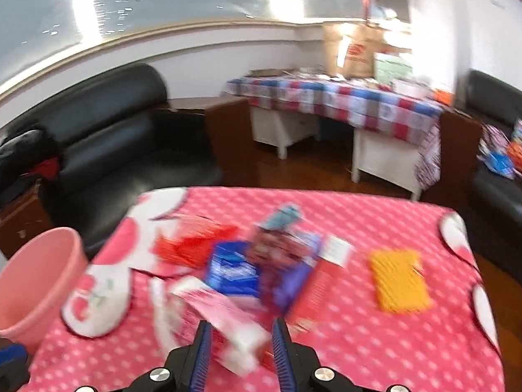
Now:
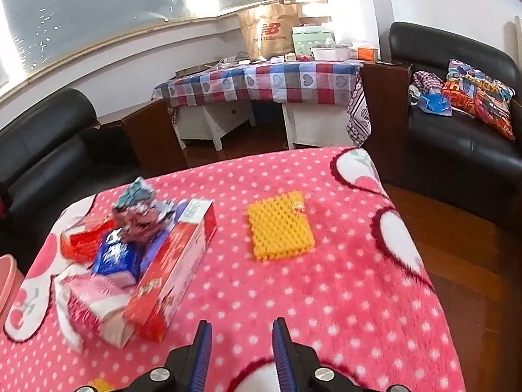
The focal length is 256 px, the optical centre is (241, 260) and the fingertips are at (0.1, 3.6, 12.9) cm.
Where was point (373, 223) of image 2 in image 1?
[469, 294]
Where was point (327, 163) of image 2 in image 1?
[434, 224]
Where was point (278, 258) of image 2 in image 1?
[398, 312]
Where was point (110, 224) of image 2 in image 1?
[224, 235]
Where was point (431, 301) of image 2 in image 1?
[499, 369]
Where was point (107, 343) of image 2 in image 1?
[224, 369]
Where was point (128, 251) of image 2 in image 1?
[257, 275]
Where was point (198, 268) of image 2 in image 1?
[325, 306]
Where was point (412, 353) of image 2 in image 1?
out of view
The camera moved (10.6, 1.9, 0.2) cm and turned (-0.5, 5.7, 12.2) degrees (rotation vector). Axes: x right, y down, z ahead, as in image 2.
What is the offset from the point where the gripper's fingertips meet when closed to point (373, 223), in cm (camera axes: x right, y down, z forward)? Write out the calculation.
Match in image 1: (469, 294)
Lens distortion: too large to triangulate
Estimated depth: about 21.5 cm
Right of the camera: about 12.4 cm
Down from the camera: about -3.5 cm
From the fingertips = (right, down, depth) - fingertips = (12.4, -3.5, 21.5) - (0.1, 3.6, 12.9) = (12.3, -7.1, 8.6) cm
Between the fingers? no
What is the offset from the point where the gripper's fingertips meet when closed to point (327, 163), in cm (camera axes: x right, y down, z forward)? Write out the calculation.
Match in image 1: (434, 224)
Lens distortion: too large to triangulate
Estimated depth: about 28.9 cm
Right of the camera: about 10.8 cm
Down from the camera: about -12.1 cm
From the fingertips = (right, down, depth) - fingertips = (10.8, -12.1, 28.9) - (0.1, 3.6, 12.9) = (10.7, -15.7, 16.0) cm
Between the fingers? no
